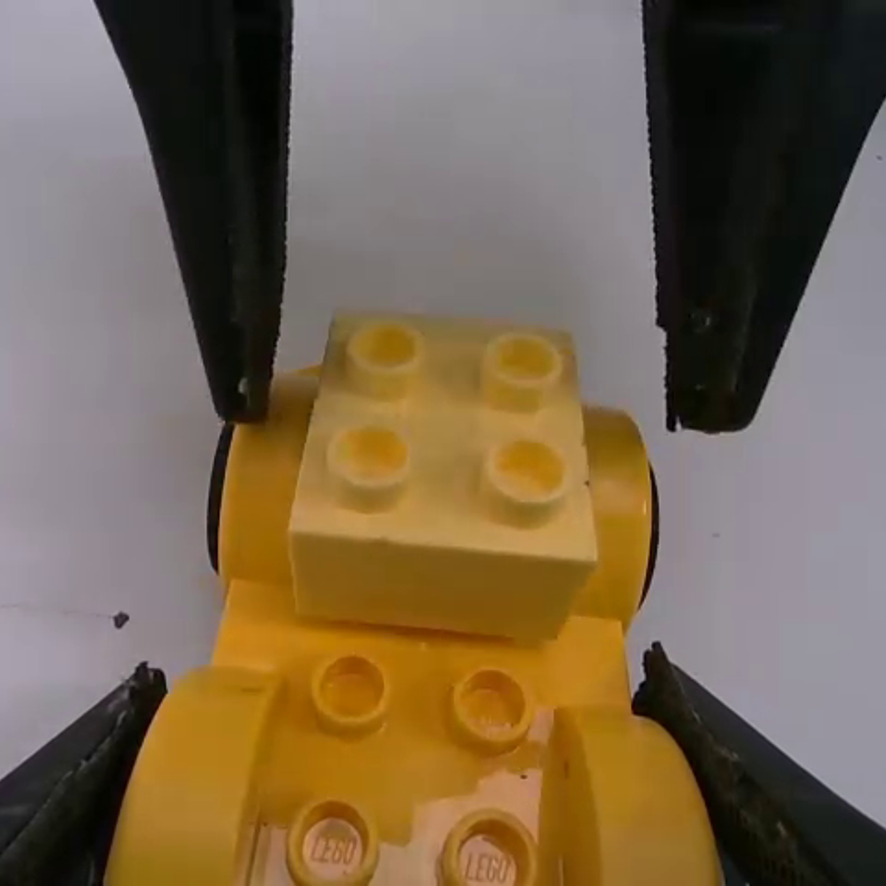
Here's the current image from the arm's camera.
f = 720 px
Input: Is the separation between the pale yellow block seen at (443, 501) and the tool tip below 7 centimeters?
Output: yes
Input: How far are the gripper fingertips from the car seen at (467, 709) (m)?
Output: Approximately 0.014 meters.
